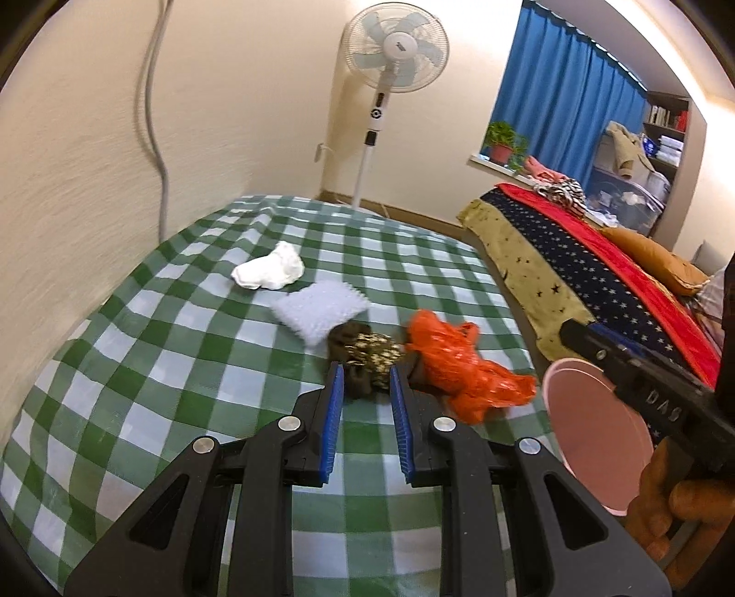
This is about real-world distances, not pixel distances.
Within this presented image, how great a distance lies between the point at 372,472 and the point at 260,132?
615 mm

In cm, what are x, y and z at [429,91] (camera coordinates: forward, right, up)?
(112.2, 31.2, 105.4)

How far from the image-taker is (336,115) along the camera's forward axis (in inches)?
48.14

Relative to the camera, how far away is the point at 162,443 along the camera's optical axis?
130 mm

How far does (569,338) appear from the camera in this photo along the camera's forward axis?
0.466ft

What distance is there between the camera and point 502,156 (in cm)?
150.9

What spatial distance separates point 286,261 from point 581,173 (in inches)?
104.28

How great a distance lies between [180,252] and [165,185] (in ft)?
0.289

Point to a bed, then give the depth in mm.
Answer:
(597, 276), 418 mm

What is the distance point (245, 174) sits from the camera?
19.43 inches

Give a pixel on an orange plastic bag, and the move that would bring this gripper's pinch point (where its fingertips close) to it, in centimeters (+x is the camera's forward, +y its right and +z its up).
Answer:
(460, 368), offset (7.2, 7.0, -1.7)

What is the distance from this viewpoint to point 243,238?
0.348 m

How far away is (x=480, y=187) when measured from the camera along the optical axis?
143.2 centimetres

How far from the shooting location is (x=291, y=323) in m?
0.238

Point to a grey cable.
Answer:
(149, 115)

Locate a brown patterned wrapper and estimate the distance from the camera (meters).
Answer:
(368,352), 0.211 meters

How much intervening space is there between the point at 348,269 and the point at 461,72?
1.405m

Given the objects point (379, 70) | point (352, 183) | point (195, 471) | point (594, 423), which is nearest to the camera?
point (195, 471)

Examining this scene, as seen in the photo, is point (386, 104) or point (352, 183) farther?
point (352, 183)

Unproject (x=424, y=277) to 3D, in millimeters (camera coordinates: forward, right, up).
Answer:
(388, 79, 31)

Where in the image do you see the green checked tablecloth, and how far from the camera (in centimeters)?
[184, 368], 18.1 centimeters

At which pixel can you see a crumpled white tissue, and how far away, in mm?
(271, 271), 294 mm

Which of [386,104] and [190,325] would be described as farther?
[386,104]
